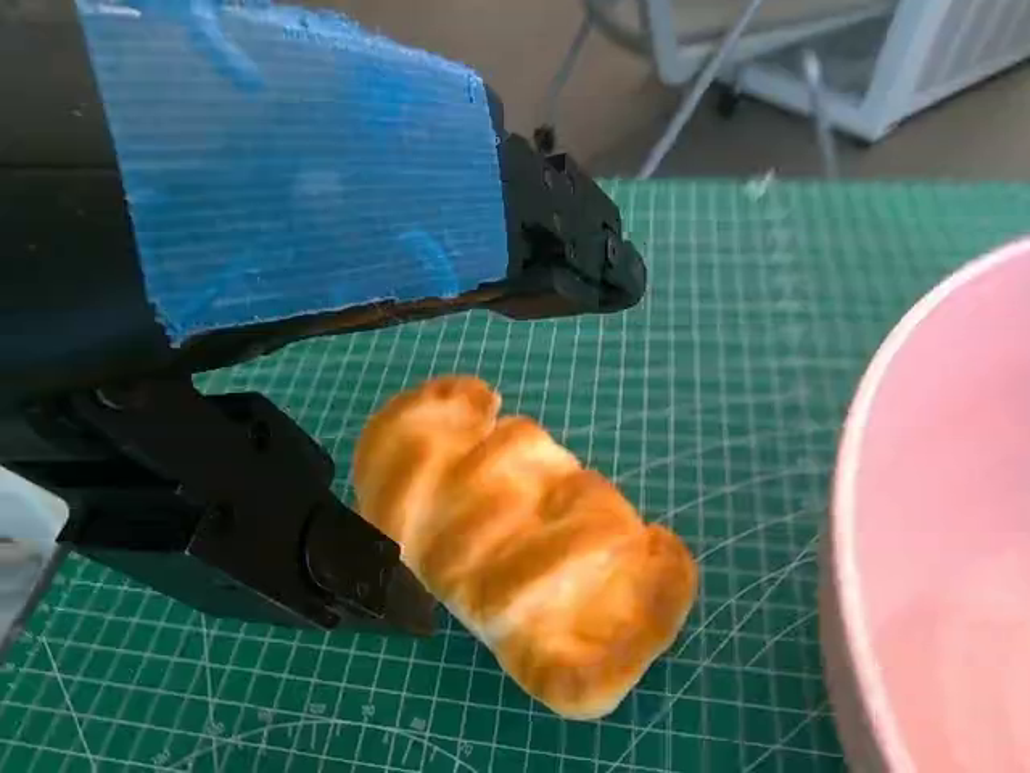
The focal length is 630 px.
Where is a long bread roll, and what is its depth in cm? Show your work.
Location: (523, 556)
Opposite edges: (369, 420), (656, 659)
Apparent size = √((656 − 369)² + (659 − 420)²) = 373 px
Real size ≈ 10.7 cm
Depth = focal length × real size / apparent size = 630 × 10.7 / 373 = 18.1 cm
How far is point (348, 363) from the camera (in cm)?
27.2
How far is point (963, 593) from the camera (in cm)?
18.2
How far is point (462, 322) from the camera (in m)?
0.280
